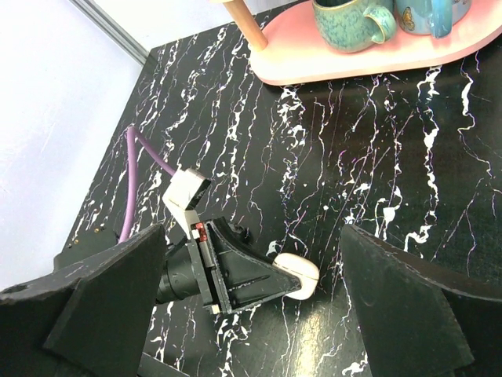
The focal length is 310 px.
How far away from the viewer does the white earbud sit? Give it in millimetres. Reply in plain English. In this image, the depth of the white earbud is roughly 339 mm.
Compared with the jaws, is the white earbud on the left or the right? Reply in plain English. To line up with the white earbud, the gripper must shift right.
